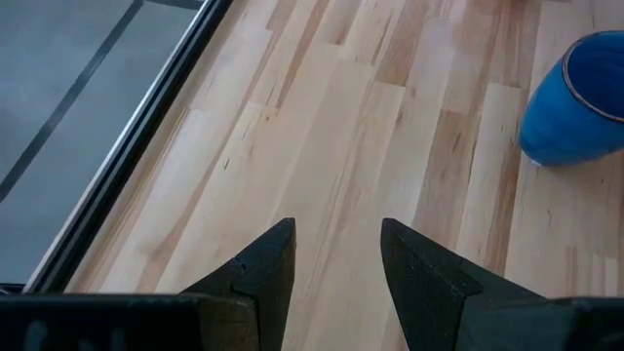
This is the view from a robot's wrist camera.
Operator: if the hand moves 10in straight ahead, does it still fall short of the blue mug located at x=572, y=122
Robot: No
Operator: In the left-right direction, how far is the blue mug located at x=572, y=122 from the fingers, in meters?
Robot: It's 0.192m right.
